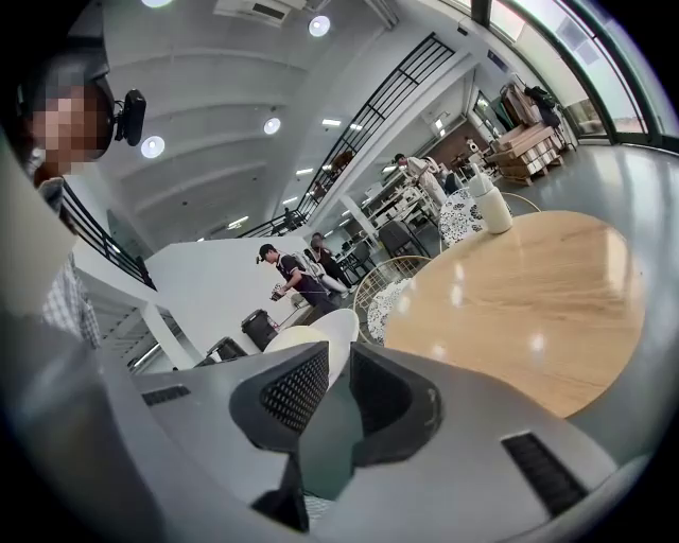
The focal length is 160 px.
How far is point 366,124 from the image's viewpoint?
135.73 inches

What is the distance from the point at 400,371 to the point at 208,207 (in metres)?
6.313

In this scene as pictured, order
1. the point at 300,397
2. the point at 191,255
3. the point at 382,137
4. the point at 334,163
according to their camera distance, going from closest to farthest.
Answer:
1. the point at 300,397
2. the point at 191,255
3. the point at 382,137
4. the point at 334,163

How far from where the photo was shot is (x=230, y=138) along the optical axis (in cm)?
299.8

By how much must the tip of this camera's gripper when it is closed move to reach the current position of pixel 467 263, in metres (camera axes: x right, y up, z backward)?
(0.360, 0.061, -0.270)

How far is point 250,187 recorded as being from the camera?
477.5 centimetres

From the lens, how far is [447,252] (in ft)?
1.654

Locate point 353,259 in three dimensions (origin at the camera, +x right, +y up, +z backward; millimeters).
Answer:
(330, 171, -3759)

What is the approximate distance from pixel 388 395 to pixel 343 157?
214.79 inches

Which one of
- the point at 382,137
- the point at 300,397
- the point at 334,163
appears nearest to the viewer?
the point at 300,397

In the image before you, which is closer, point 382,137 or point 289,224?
point 382,137

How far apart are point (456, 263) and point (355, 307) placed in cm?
55.1

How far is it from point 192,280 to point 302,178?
492.1 centimetres

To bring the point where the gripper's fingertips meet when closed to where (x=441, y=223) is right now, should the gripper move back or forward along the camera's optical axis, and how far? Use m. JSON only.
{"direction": "forward", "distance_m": 0.624}

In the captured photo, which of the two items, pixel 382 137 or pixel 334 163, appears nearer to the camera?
pixel 382 137

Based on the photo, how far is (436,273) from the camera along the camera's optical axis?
1.492ft

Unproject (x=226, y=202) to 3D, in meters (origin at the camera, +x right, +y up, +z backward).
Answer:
(-3.853, 2.197, -4.589)

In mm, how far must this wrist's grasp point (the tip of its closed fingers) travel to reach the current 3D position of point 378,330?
700

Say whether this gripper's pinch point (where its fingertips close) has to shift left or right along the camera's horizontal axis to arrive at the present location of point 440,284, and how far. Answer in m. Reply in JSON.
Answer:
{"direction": "right", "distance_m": 0.282}

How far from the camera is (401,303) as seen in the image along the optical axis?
453 millimetres

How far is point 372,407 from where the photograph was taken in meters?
0.076

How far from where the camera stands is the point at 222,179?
383.7 cm

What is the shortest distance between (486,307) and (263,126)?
5.287m

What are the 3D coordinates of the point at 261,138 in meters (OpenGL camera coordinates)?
(-2.179, 3.573, -3.505)

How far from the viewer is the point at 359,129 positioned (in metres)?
3.717

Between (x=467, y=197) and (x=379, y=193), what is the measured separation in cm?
444.0

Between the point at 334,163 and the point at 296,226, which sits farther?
the point at 296,226
